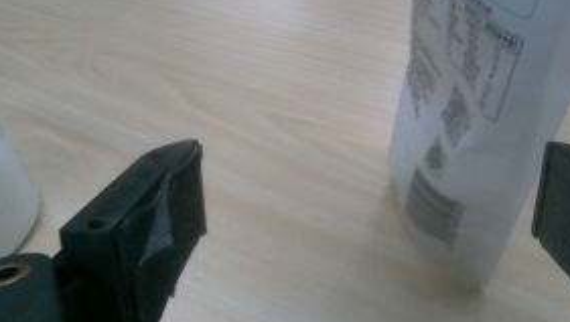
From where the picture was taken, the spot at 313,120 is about 27 cm away.
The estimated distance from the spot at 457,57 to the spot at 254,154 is 13 cm.
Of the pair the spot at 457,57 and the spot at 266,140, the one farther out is the spot at 266,140.
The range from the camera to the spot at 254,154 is 25 cm.
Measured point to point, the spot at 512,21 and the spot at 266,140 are 16 cm apart.
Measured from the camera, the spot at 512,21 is 11 cm away.
